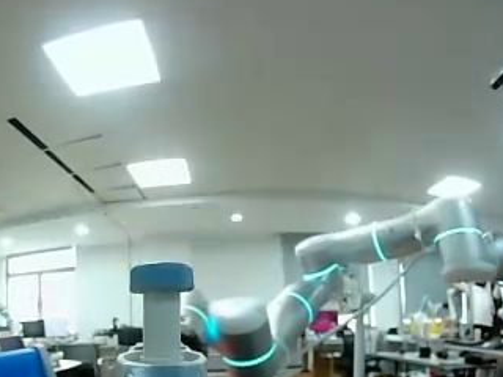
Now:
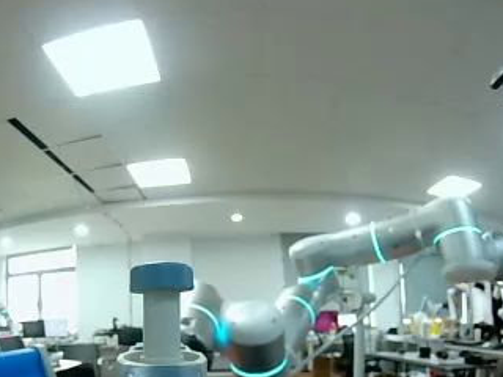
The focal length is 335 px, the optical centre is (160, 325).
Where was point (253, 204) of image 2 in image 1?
[254, 205]
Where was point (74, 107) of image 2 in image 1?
[74, 107]
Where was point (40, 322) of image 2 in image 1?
[40, 322]
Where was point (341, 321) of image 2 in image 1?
[341, 320]
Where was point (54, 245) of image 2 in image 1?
[54, 245]
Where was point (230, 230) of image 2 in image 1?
[230, 230]
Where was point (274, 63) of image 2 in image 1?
[273, 63]
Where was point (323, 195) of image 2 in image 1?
[322, 195]
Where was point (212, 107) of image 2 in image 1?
[212, 107]
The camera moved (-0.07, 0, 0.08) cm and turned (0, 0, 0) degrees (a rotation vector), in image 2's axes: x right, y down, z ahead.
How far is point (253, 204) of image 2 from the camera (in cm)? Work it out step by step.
In image 1: (254, 205)
Lens distortion: too large to triangulate
Depth ~ 411.3 cm
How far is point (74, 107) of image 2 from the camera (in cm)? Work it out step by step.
In image 1: (74, 107)
Lens distortion: too large to triangulate
Depth ~ 203.1 cm
